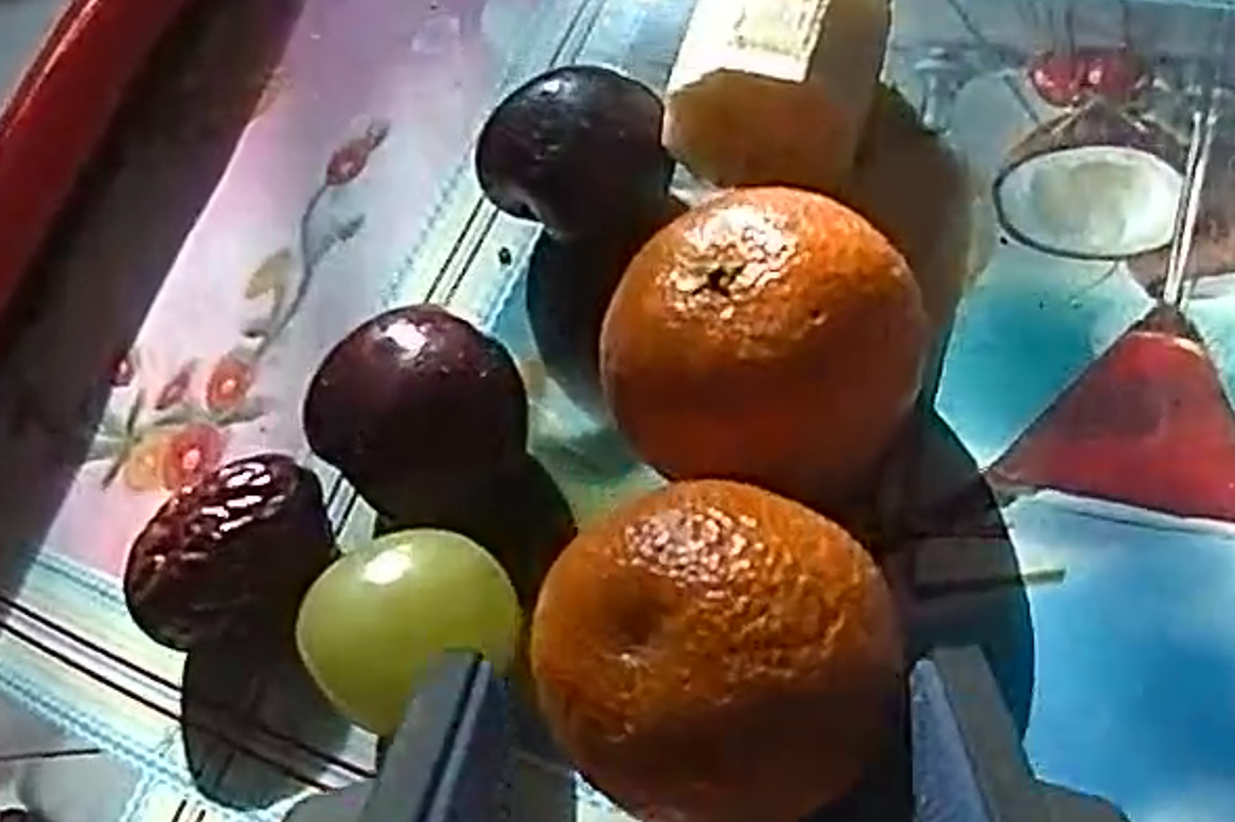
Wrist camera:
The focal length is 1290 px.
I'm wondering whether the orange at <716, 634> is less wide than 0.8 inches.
No.

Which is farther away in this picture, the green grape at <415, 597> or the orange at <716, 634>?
The green grape.

